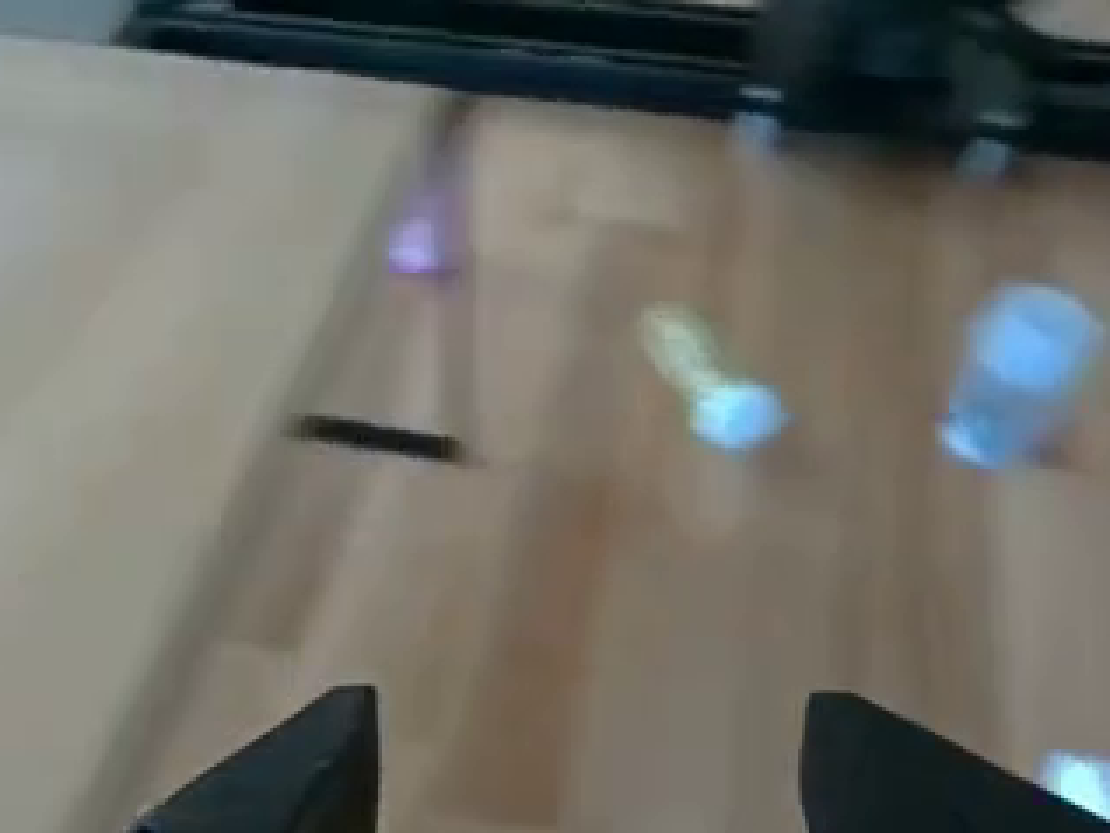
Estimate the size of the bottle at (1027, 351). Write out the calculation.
Real size ≈ 6.5 cm
Opposite edges: (974, 459), (1059, 290)
Apparent size = sqrt((1059 - 974)^2 + (459 - 290)^2) = 189 px
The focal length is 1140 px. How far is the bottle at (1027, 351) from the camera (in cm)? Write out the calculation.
Depth = focal length * real size / apparent size = 1140 * 6.5 / 189 = 39.2 cm
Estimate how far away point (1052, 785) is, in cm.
33.0
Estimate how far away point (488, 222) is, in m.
0.499
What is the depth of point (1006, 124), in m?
0.503
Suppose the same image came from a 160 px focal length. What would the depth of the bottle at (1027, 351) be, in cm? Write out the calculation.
Depth = focal length * real size / apparent size = 160 * 6.5 / 189 = 5.5 cm
